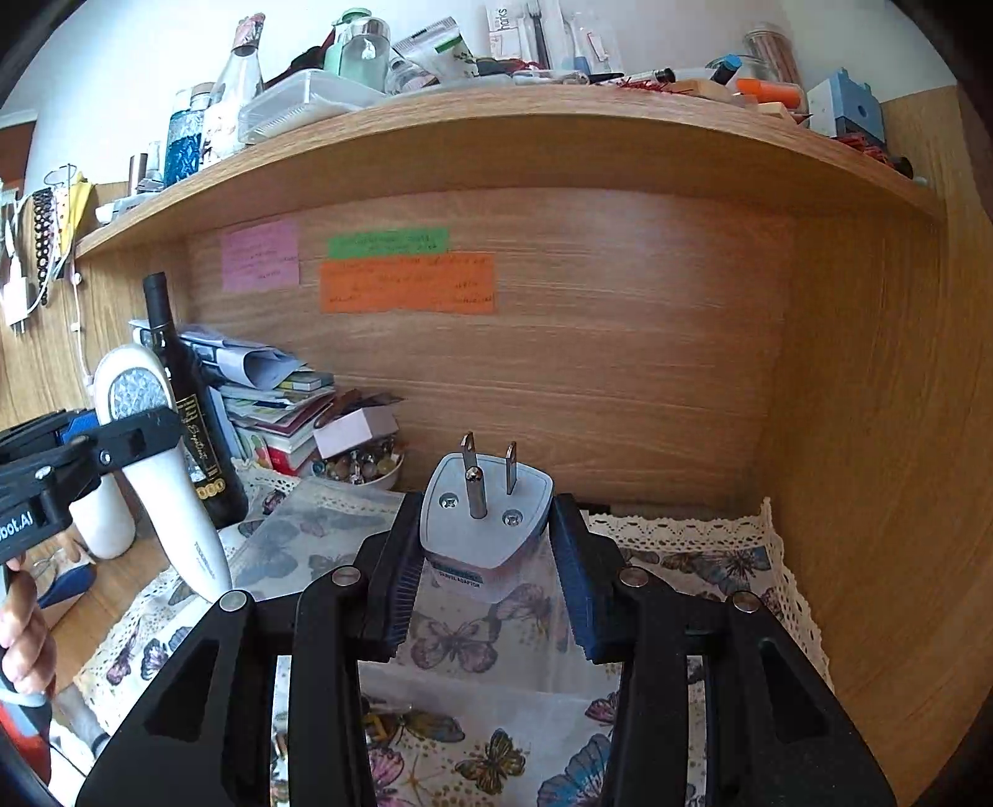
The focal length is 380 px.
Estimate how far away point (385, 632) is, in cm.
6.4
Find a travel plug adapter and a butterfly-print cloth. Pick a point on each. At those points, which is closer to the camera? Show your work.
Travel plug adapter: pixel (484, 514), depth ≈ 10.2 cm
Butterfly-print cloth: pixel (512, 718), depth ≈ 19.4 cm
Depths: 10.2 < 19.4
Closer: travel plug adapter
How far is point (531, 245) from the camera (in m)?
0.340
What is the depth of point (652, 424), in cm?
38.7
